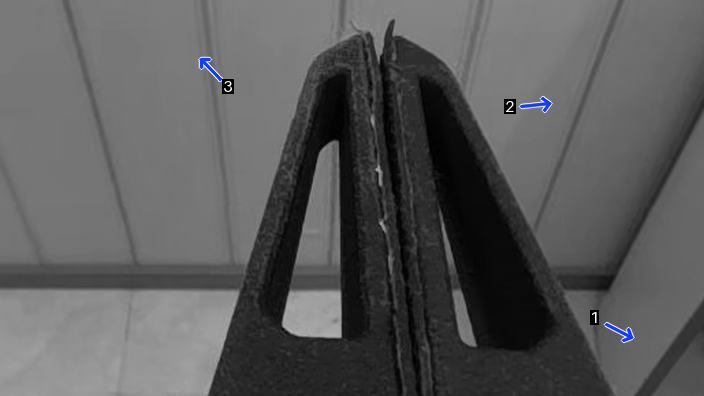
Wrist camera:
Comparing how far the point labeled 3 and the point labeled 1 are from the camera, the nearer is the point labeled 3.
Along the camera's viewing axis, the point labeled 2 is 90 cm out.
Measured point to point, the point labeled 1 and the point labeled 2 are 33 cm apart.
